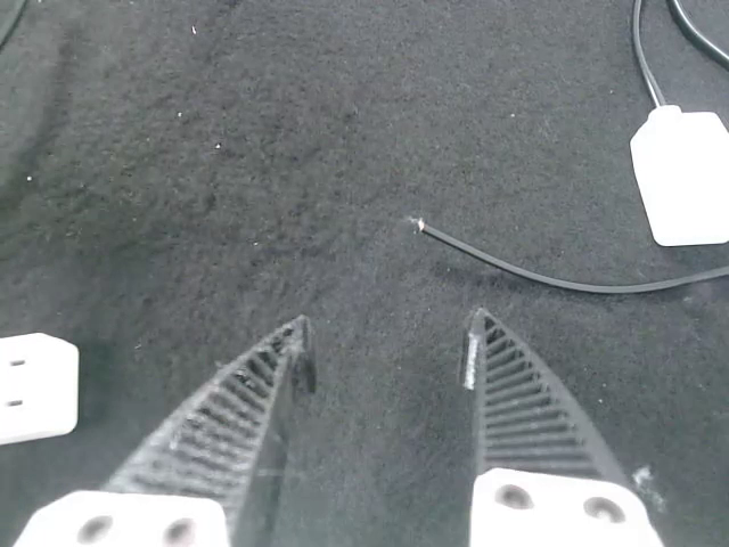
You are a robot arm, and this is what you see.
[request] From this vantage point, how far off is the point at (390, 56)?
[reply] approx. 0.225 metres
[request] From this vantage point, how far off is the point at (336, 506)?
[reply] approx. 0.160 metres
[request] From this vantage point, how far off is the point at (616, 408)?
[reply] approx. 0.173 metres
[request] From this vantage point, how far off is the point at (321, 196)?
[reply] approx. 0.200 metres
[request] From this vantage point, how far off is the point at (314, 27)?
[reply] approx. 0.230 metres
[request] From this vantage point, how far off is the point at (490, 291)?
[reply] approx. 0.187 metres
